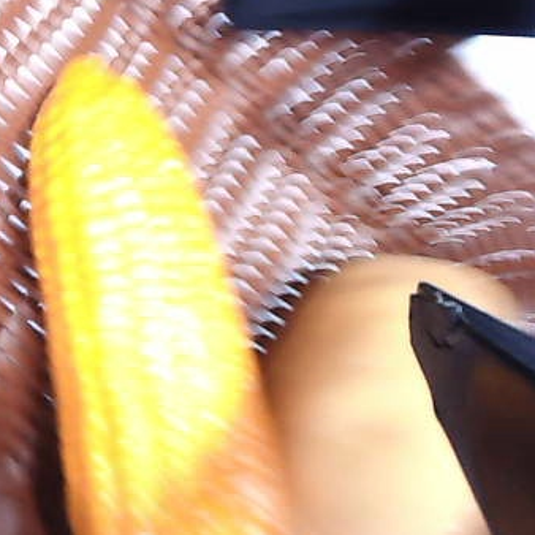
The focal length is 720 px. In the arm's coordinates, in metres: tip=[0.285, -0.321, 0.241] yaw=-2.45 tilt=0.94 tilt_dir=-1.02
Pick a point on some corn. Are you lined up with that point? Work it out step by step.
Corn: pixel (166, 440)
Where the gripper would land, going straight down: (130, 388)
Offset right in the picture: about 0.009 m
Offset up in the picture: about -0.011 m
Picture right, in the arm's axes = (cos(yaw), sin(yaw)) = (cos(-2.45), sin(-2.45)) = (-0.770, -0.638)
Picture up, in the arm's axes = (-sin(yaw), cos(yaw)) = (0.638, -0.770)
Move = offset right * picture right + offset up * picture up = 0.009 * (-0.770, -0.638) + (-0.011) * (0.638, -0.770) = (-0.014, 0.003) m
Target = tip + move = (0.285, -0.321) + (-0.014, 0.003) = (0.271, -0.318) m
Distance to move = sqrt((-0.014)^2 + 0.003^2) = 0.014 m
Lined up (within 0.02 m)? 0.014 < 0.02, so yes
